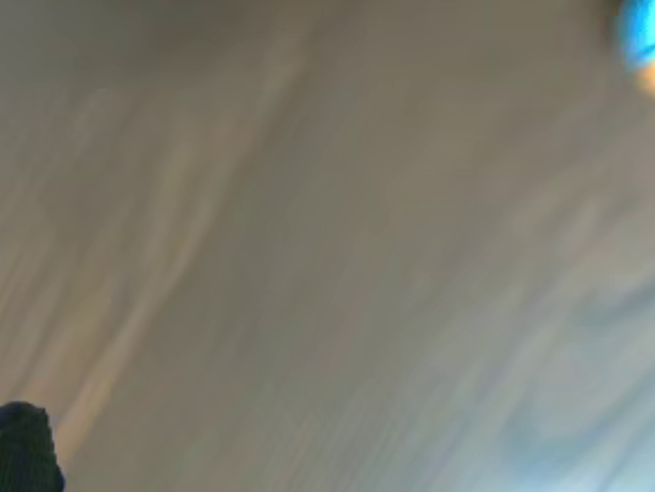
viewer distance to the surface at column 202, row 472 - 39.0cm
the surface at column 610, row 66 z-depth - 34.1cm
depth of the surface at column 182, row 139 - 39.1cm
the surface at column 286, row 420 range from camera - 38.0cm
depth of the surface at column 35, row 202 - 41.0cm
